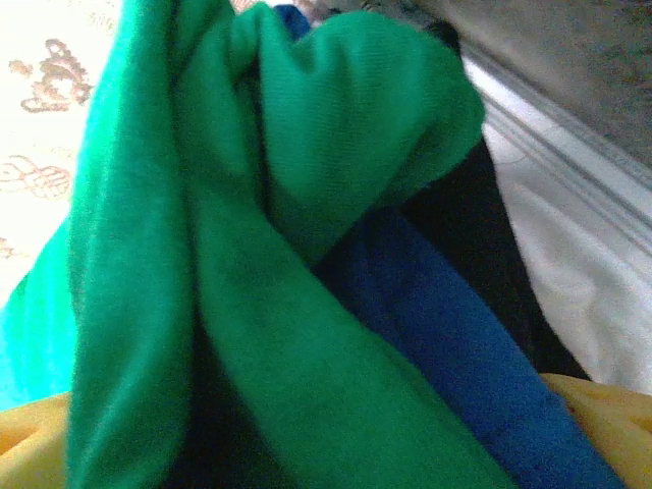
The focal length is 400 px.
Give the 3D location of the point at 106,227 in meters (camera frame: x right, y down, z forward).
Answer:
(-0.035, -0.003, 0.061)

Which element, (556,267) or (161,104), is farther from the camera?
(556,267)

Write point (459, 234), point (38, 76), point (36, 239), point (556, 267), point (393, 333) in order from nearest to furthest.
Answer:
point (393, 333) < point (459, 234) < point (556, 267) < point (38, 76) < point (36, 239)

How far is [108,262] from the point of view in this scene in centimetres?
6.0

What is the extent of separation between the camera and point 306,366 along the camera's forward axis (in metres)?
0.058

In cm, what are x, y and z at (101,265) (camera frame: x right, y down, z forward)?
(-3.5, 0.3, 6.0)

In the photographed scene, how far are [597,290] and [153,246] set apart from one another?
12.4 cm

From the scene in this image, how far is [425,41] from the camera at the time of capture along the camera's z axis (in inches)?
3.02

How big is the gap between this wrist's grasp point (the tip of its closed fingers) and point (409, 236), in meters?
0.041

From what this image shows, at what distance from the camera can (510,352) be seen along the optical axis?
76 mm

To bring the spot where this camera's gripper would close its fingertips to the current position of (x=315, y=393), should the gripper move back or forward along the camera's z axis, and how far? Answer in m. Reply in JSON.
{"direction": "back", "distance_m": 0.037}

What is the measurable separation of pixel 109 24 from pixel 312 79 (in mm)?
205

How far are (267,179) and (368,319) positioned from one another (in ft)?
0.112

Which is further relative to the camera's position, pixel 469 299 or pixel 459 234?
pixel 459 234

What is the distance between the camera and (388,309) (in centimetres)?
8.5

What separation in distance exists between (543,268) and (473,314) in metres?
0.065

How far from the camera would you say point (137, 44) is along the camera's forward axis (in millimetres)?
70

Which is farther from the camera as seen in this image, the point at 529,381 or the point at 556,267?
the point at 556,267

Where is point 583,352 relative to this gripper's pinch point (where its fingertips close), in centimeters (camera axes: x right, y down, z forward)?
(7.7, -0.2, 2.7)

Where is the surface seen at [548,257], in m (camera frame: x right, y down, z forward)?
(0.072, 0.004, 0.130)

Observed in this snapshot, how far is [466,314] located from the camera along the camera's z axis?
82 mm

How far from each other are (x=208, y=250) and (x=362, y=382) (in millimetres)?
31

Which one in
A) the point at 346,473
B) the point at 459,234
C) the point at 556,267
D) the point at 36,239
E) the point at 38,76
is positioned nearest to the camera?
the point at 346,473

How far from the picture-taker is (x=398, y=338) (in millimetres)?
81

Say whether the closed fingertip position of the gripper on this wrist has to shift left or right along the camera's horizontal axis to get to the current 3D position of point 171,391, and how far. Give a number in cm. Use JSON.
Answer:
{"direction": "left", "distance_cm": 2.4}

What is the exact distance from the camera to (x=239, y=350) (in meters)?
0.057
